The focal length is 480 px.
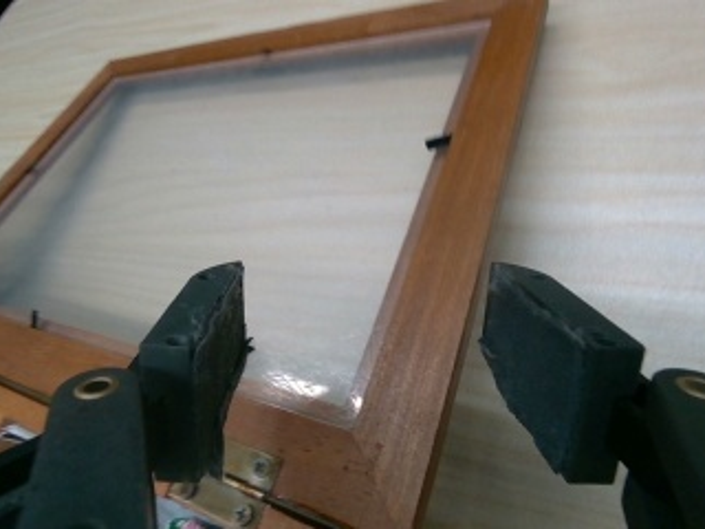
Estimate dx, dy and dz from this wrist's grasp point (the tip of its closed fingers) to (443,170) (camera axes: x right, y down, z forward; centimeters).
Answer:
(2.5, -3.4, 2.8)

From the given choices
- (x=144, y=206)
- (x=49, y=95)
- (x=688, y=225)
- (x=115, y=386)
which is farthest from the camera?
(x=49, y=95)

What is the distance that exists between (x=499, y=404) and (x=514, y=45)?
118 millimetres

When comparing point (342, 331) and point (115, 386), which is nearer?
point (115, 386)

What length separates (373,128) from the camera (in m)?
0.203

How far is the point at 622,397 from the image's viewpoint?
0.070 metres

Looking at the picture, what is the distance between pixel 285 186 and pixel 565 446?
0.160 meters

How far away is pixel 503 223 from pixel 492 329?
2.88 inches

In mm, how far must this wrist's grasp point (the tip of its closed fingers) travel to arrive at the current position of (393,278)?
52

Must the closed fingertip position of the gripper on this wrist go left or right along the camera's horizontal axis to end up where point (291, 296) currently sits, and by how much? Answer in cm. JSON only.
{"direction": "left", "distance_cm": 2.5}

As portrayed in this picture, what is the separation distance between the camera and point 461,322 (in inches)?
4.04

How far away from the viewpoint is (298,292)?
181 millimetres

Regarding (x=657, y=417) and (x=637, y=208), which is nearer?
(x=657, y=417)

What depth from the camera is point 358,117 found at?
8.27 inches

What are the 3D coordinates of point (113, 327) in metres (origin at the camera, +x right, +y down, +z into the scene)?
(-0.108, 0.028, 0.209)

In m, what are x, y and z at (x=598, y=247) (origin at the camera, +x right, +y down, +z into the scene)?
(0.074, -0.005, 0.148)

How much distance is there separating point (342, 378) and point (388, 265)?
4.2 cm

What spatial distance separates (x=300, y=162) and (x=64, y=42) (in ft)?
0.983

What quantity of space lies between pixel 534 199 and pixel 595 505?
9.2 cm

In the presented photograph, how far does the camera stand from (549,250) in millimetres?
153

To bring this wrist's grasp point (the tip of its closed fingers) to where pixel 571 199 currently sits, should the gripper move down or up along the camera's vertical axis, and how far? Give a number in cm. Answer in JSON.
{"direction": "up", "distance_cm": 2.7}

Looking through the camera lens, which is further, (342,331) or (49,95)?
(49,95)

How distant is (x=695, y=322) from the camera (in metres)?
0.130

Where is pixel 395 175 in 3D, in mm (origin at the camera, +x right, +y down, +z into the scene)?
(16, -35, 188)

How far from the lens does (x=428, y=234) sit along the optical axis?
129 millimetres

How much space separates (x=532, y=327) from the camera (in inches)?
3.25

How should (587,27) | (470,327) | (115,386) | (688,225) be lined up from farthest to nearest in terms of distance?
(587,27) > (688,225) > (470,327) > (115,386)
